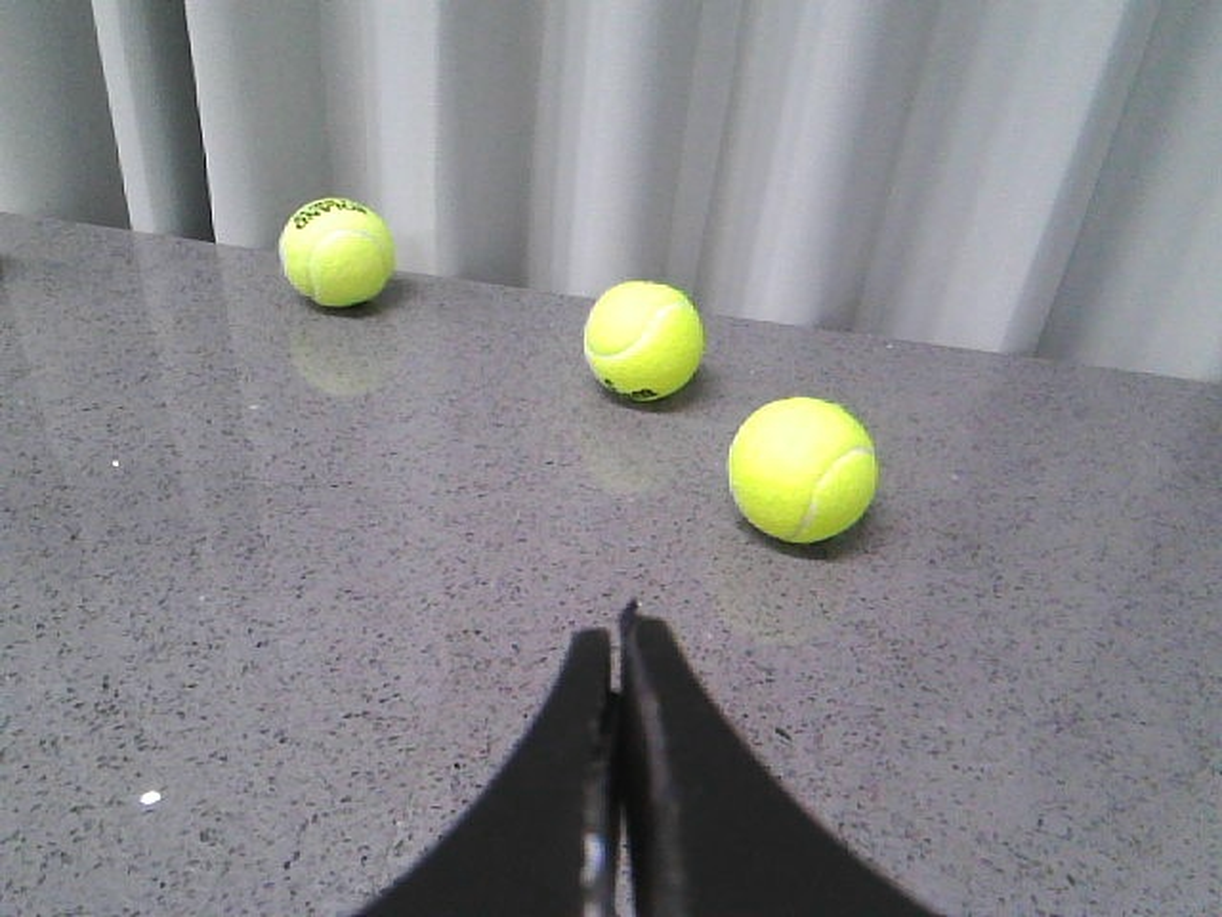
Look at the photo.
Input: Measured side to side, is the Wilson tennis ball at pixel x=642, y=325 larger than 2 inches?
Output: Yep.
